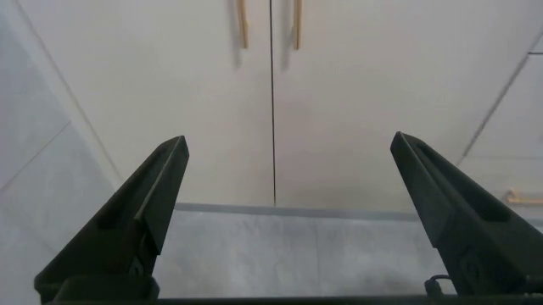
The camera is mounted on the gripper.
Report the depth value at the surface at column 487, row 43.
[A] 435 millimeters
[B] 213 millimeters
[C] 888 millimeters
-> A
i need the depth for the surface at column 319, row 288
[A] 392 millimeters
[B] 727 millimeters
-> B
which of the surface at column 69, row 214 and the surface at column 215, row 256 does the camera see from farther away
[A] the surface at column 69, row 214
[B] the surface at column 215, row 256
-> B
